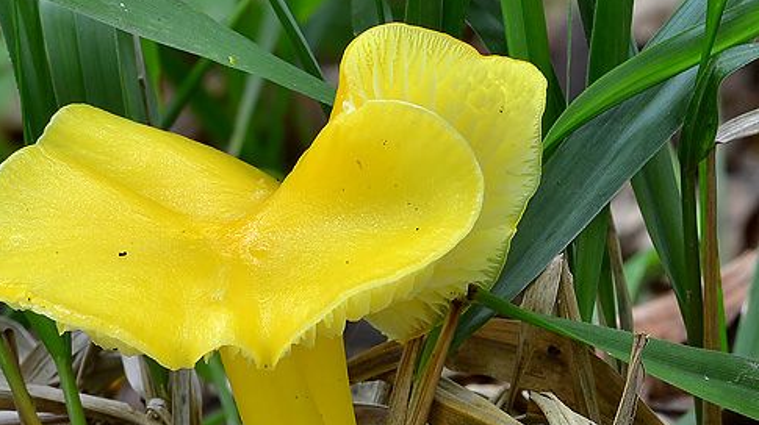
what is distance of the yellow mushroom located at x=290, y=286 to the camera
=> It's roughly 18.4 centimetres from the lens.
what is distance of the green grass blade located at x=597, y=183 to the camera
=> It's roughly 21.9 centimetres from the lens.
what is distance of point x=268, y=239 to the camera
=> It's roughly 19.1 centimetres from the lens.
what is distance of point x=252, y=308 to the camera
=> It's roughly 18.4 centimetres from the lens.
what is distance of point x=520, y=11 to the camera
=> It's roughly 22.8 centimetres from the lens.
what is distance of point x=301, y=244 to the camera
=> It's roughly 18.9 centimetres from the lens.
